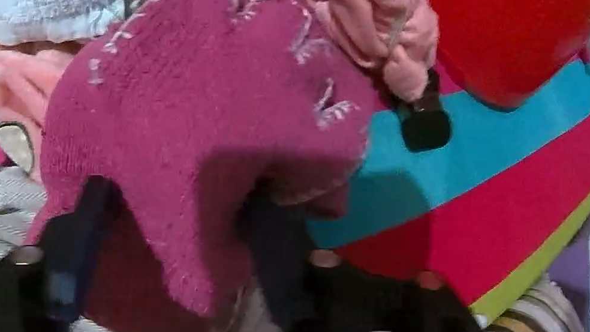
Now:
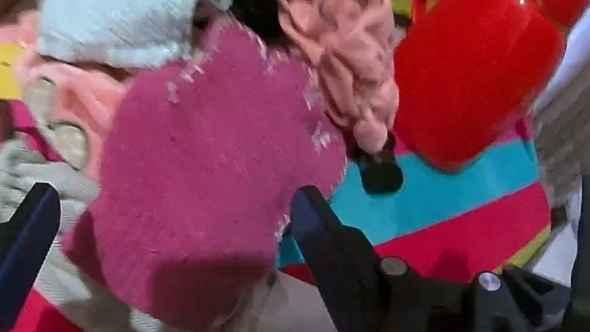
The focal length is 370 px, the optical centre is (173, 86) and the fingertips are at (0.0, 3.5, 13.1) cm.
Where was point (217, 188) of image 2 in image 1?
[175, 184]
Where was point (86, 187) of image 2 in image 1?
[31, 195]
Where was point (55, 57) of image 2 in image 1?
[0, 43]
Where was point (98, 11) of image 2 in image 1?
out of view
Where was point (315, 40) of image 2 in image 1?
out of view
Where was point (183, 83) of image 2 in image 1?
[108, 56]
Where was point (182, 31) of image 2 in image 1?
out of view
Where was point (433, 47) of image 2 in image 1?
out of view
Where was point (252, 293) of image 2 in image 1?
[247, 304]
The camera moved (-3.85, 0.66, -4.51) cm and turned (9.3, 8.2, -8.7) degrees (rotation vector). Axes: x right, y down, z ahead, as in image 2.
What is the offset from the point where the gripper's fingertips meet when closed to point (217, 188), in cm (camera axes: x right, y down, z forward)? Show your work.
Same point in image 1: (175, 184)
Lens distortion: small
With the camera's turn undone = (175, 184) rotated by (-9.3, -8.2, 8.7) degrees = (100, 248)
Parallax in x = 100 − 217 = -117 px
Pixels from centre = 100 − 173 = -73 px
Depth = (focal length × move right − pixels from centre × move ahead) / parallax = (370 × (-3.85) − (-73) × (-4.51)) / (-117) = (-1424.5 − 329.23) / (-117) = -1753.73 / (-117) = 15.0 cm
Right of the camera = (x − centre x) × depth / focal length = (217 − 173) × 15.0 / 370 = 1.8 cm
Down from the camera = (y − centre y) × depth / focal length = (188 − 86) × 15.0 / 370 = 4.1 cm
From the fingertips = (right, down, depth) − fingertips = (1.8, 4.1, 15.0) − (0.0, 3.5, 13.1) = (1.8, 0.6, 1.9) cm
Between the fingers? no
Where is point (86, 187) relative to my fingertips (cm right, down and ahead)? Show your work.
Same point in image 1: (31, 195)
Lens distortion: noticeable, but triangulation still works here
With the camera's turn undone = (31, 195) rotated by (-9.3, -8.2, 8.7) degrees = (-68, 244)
Parallax in x = -68 − 86 = -154 px
Pixels from centre = -68 − 173 = -241 px
Depth = (focal length × move right − pixels from centre × move ahead) / parallax = (370 × (-3.85) − (-241) × (-4.51)) / (-154) = (-1424.5 − 1086.91) / (-154) = -2511.41 / (-154) = 16.3 cm
Right of the camera ≈ -4.0 cm
Down from the camera ≈ 4.6 cm
From the fingertips = (right, down, depth) − fingertips = (-4.0, 4.6, 16.3) − (0.0, 3.5, 13.1) = (-4.0, 1.1, 3.2) cm
Between the fingers? no
